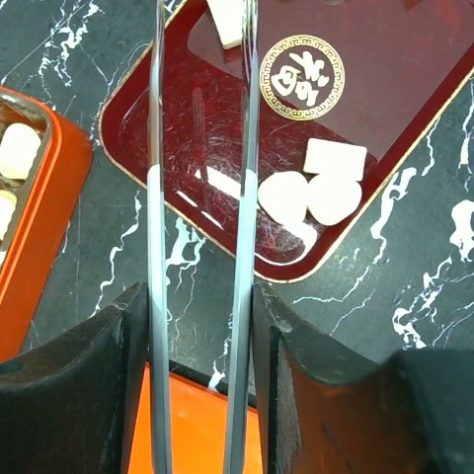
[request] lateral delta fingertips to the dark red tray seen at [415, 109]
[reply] 0.135 metres to the right
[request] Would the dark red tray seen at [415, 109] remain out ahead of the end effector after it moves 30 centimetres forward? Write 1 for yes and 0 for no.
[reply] 0
